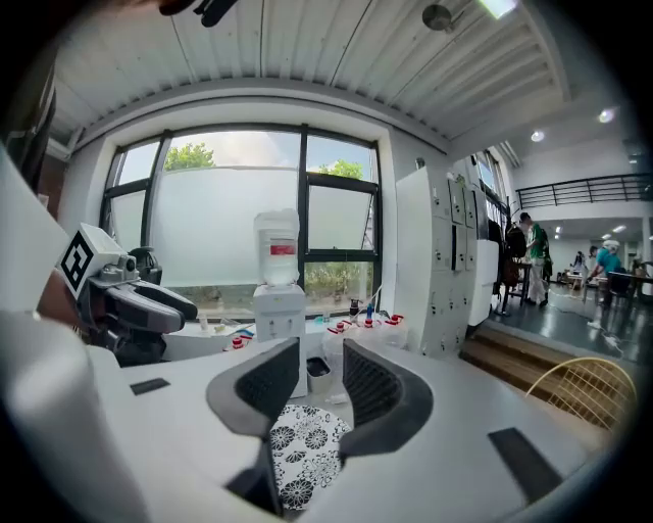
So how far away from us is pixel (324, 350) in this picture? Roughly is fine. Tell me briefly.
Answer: Along the camera's viewing axis, pixel (324, 350) is 4ft out.
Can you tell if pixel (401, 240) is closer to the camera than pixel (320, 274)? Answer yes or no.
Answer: Yes
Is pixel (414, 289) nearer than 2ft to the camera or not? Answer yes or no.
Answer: No
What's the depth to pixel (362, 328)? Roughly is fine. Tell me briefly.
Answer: Seen from the camera, pixel (362, 328) lies at a depth of 4ft.
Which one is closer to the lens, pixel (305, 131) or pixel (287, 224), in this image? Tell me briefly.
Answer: Looking at pixel (305, 131) and pixel (287, 224), the camera sits closer to pixel (287, 224).
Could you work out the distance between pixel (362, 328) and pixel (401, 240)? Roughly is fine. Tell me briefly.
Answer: The 3D distance between pixel (362, 328) and pixel (401, 240) comes to 3ft.
